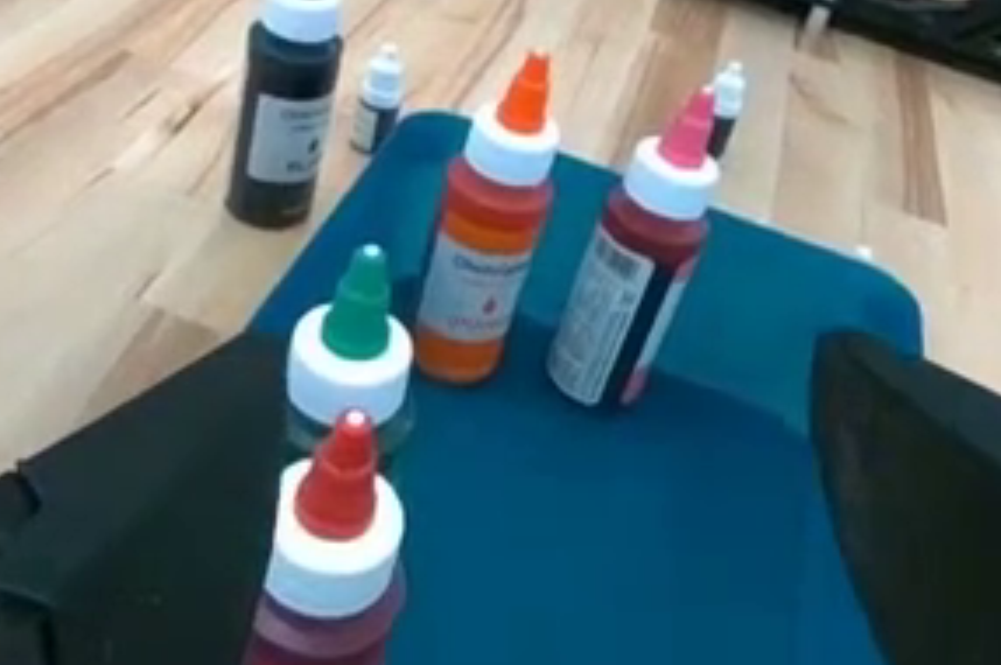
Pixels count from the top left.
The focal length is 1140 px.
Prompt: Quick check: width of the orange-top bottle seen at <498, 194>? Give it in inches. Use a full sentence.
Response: In reality, the orange-top bottle seen at <498, 194> is 1.2 in wide.

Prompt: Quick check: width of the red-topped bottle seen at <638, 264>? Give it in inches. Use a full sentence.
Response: In reality, the red-topped bottle seen at <638, 264> is 1.3 in wide.

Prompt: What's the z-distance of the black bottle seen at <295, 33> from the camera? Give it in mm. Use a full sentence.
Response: The camera is separated from the black bottle seen at <295, 33> by 397 mm.

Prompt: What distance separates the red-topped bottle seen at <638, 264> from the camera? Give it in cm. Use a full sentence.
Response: Relative to the camera, the red-topped bottle seen at <638, 264> sits at a depth of 36.1 cm.

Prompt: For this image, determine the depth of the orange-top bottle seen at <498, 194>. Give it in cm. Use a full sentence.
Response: From where the picture was taken, the orange-top bottle seen at <498, 194> is about 34.8 cm away.

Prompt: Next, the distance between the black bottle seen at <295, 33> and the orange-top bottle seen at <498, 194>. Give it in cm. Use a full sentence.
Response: The Euclidean distance from the black bottle seen at <295, 33> to the orange-top bottle seen at <498, 194> measures 10.2 cm.

